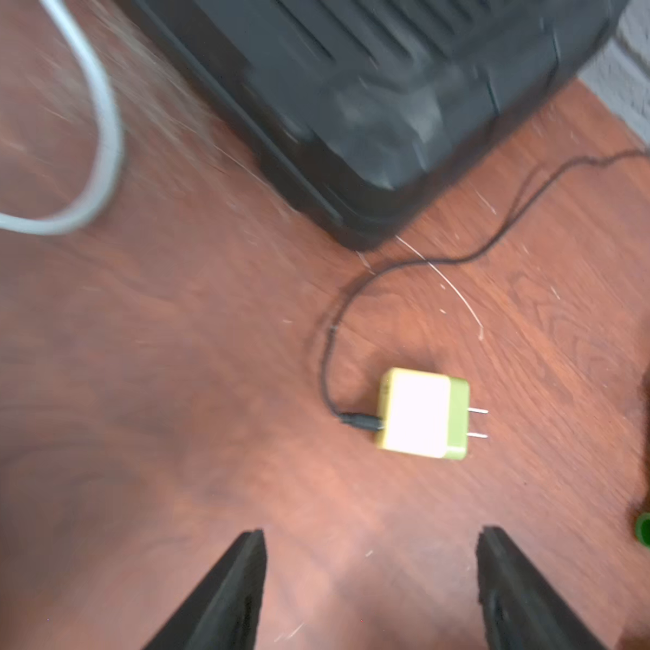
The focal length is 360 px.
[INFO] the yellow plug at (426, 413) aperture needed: 5 centimetres
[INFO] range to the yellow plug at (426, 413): 20 centimetres
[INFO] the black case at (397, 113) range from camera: 17 centimetres
